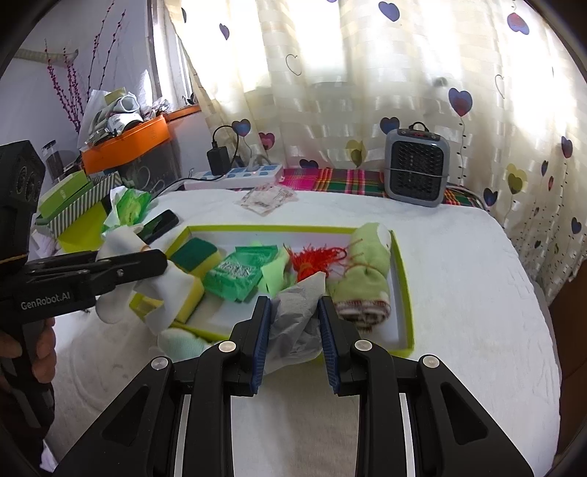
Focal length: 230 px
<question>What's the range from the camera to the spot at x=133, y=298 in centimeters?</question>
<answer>Approximately 20.1 centimeters.</answer>
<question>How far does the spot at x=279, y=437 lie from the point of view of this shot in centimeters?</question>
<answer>The depth is 12.5 centimeters.</answer>
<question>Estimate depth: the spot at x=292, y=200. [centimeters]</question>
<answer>38.5 centimeters from the camera.</answer>
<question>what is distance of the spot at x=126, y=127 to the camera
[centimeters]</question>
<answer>Around 38.7 centimeters.</answer>
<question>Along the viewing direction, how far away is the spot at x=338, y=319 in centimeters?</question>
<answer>I'd estimate 9.5 centimeters.</answer>
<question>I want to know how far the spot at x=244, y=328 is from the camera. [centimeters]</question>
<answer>Maybe 9.0 centimeters.</answer>
